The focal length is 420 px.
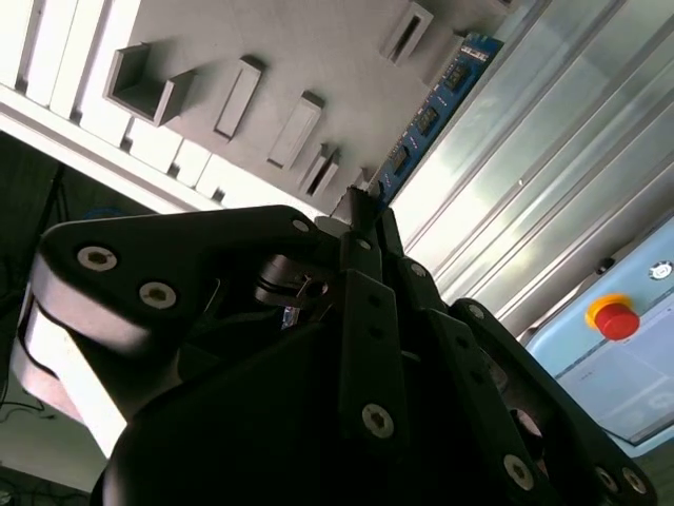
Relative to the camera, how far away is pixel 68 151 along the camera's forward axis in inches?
12.81

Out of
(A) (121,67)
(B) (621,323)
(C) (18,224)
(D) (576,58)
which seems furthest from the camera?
(C) (18,224)

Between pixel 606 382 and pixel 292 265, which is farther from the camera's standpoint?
pixel 606 382

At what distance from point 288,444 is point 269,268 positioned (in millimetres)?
52

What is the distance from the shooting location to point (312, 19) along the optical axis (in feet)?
0.881

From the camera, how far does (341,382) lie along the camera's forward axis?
0.234 ft

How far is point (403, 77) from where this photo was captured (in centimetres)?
28.5

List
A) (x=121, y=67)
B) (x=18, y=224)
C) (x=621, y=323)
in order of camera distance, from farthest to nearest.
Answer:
(x=18, y=224) > (x=621, y=323) > (x=121, y=67)

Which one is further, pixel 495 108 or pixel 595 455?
pixel 495 108

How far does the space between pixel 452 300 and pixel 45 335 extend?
1.168ft

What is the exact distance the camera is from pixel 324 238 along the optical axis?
0.125 meters

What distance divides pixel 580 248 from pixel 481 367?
0.321m

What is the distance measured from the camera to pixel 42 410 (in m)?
1.584

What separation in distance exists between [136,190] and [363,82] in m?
0.202

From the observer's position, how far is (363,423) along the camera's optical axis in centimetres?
6.6

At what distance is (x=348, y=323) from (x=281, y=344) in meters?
0.014

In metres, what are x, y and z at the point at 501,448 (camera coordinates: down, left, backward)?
(0.035, -0.029, -0.072)

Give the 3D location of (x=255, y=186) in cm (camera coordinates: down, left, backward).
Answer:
(-5.1, 6.5, -33.8)

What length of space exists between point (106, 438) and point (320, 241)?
0.230ft

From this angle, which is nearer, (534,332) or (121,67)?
(121,67)

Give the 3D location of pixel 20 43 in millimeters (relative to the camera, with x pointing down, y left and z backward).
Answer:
(-143, 219, -287)

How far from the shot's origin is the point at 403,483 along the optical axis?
0.066 m

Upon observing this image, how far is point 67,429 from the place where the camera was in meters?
1.644
